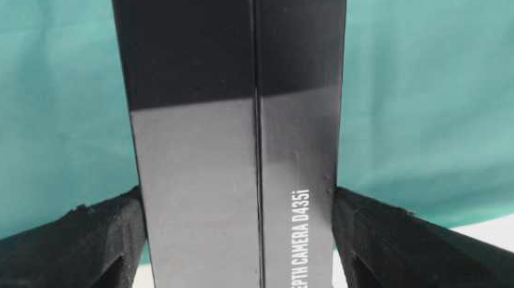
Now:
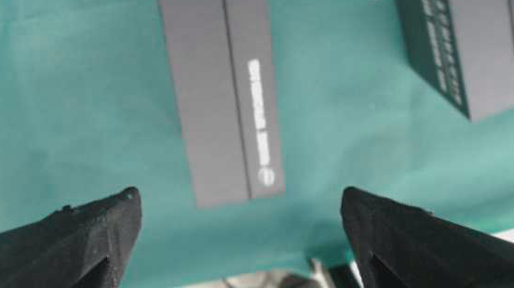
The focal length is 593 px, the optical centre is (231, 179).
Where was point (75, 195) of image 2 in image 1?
[91, 174]
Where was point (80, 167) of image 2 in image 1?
[96, 150]
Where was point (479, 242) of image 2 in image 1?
on the gripper
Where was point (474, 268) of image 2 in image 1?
on the gripper
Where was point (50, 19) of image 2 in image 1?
[78, 27]
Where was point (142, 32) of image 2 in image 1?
hidden
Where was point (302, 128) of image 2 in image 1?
hidden
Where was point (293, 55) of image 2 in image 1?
hidden
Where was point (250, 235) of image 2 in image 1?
hidden
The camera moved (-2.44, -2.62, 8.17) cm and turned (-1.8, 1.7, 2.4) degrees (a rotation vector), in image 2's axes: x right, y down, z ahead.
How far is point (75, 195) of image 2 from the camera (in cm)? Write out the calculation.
Same point in image 1: (91, 174)
Lens distortion: small
Without the rotation = (91, 174) rotated by (1.8, -1.7, -2.4) degrees = (72, 162)
Parallax in y = 162 - 195 = -33 px
Pixels from centre = 162 - 179 = -17 px
Depth = (focal length * move down - pixels from centre * move ahead) / parallax = (593 * (-2.62) - (-17) * 8.17) / (-33) = (-1553.66 - (-138.89)) / (-33) = -1414.77 / (-33) = 42.9 cm
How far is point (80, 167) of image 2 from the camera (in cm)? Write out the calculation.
Same point in image 1: (96, 150)
Lens distortion: small
Without the rotation = (96, 150) rotated by (1.8, -1.7, -2.4) degrees = (76, 137)
Parallax in y = 137 - 167 = -30 px
Pixels from centre = 137 - 179 = -42 px
Depth = (focal length * move down - pixels from centre * move ahead) / parallax = (593 * (-2.62) - (-42) * 8.17) / (-30) = (-1553.66 - (-343.14)) / (-30) = -1210.52 / (-30) = 40.4 cm
